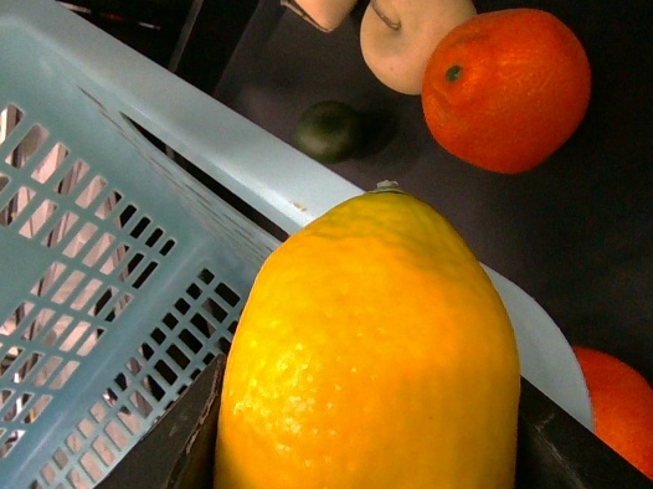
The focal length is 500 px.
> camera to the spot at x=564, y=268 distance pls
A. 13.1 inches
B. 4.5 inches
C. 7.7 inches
A. 13.1 inches
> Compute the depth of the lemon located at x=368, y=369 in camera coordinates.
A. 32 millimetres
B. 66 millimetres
B. 66 millimetres
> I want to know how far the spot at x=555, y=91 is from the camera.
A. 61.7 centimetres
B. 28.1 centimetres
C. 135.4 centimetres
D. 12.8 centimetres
B. 28.1 centimetres
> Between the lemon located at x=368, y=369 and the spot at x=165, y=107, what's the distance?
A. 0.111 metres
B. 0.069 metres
A. 0.111 metres
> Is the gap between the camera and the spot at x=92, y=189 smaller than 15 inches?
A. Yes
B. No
A. Yes
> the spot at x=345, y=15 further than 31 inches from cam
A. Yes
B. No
B. No
